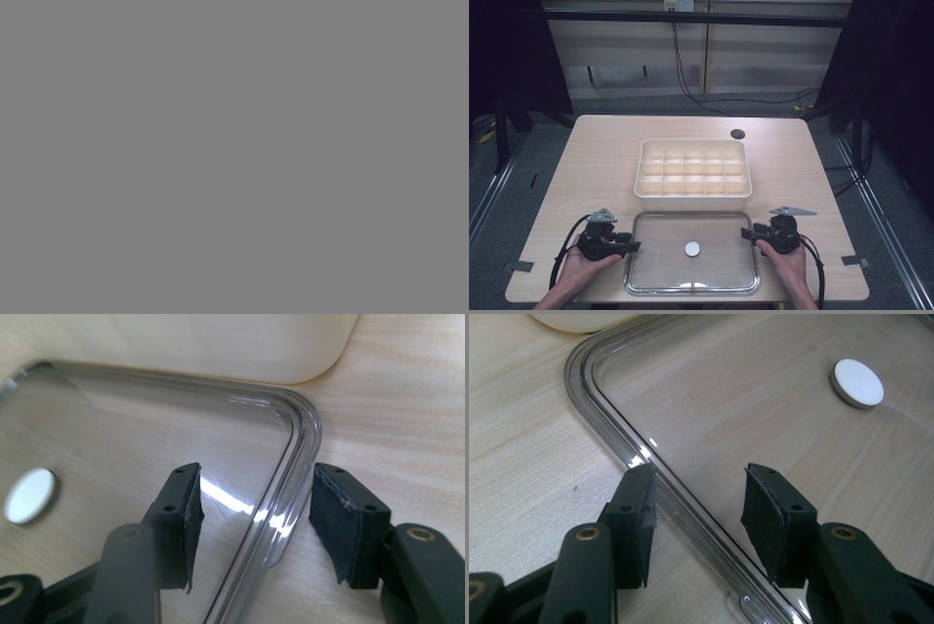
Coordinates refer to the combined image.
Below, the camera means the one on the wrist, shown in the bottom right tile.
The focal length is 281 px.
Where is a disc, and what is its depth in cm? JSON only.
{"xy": [858, 382], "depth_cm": 17.4}
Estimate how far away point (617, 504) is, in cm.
7.3
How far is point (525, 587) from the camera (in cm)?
6.1
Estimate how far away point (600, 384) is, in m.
0.130
